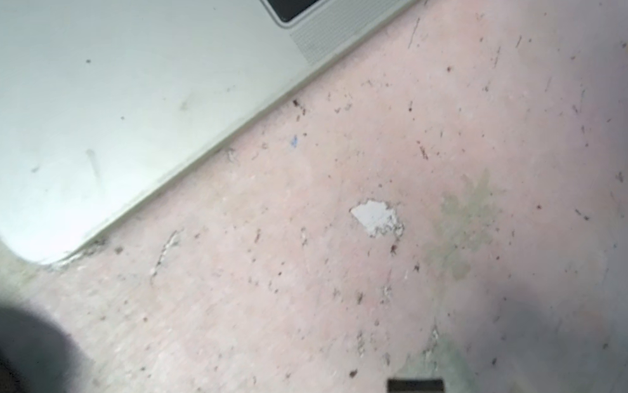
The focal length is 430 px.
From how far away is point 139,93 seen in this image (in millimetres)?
136

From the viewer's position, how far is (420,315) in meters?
0.139

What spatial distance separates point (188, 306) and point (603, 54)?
0.159 m

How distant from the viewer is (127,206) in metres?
0.137

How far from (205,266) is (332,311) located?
4.2cm

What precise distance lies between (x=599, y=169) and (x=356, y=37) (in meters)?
0.093

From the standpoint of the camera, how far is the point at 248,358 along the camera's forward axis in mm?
143

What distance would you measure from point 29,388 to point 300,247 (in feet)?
0.291

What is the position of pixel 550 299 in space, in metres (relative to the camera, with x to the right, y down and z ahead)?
(0.082, 0.034, 0.136)

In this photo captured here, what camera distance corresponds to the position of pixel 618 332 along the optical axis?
0.134 meters

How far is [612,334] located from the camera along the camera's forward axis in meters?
0.134

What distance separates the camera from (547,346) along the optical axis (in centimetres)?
13.6

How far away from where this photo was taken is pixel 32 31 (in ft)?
0.455

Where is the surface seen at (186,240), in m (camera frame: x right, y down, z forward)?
(-0.037, 0.013, 0.143)

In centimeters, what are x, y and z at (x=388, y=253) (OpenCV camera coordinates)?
(2.5, 1.7, 13.9)

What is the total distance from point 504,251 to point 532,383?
4.5 centimetres

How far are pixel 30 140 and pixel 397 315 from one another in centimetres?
11.7

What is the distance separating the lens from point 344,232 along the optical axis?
5.50 inches
